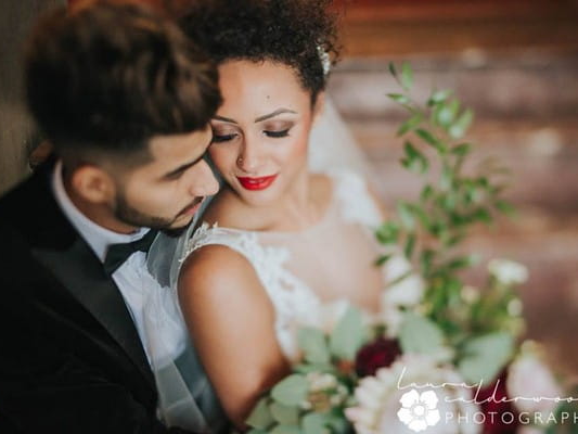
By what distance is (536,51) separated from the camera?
2424 millimetres

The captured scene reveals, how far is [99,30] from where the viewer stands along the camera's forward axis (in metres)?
0.65

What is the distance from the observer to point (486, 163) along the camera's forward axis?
4.08 feet

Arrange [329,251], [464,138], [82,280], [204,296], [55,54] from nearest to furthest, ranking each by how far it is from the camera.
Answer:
[55,54]
[82,280]
[204,296]
[329,251]
[464,138]

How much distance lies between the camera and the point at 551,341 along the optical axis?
7.35 feet

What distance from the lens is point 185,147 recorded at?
0.76m

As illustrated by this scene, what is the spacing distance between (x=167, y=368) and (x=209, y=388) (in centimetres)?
14

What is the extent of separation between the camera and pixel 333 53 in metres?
1.07

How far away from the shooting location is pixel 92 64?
0.65m

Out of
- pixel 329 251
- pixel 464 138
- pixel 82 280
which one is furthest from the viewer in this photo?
pixel 464 138

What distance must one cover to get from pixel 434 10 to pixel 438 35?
201mm

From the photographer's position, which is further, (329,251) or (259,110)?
(329,251)

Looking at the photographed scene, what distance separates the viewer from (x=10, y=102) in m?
0.91

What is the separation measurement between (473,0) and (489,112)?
1.87 feet

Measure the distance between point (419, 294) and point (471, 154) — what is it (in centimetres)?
107

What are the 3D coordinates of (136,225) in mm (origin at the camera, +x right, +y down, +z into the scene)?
(-202, 11, 811)

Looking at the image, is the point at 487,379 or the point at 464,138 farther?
the point at 464,138

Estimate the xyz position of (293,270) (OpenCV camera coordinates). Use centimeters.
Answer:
(1, 11, 124)

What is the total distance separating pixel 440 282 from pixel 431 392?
1.17 ft

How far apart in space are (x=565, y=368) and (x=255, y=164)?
5.46ft

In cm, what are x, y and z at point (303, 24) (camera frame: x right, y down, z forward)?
(2, -29, 94)

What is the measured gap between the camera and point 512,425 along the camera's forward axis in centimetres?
88

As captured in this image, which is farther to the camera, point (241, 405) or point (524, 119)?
point (524, 119)
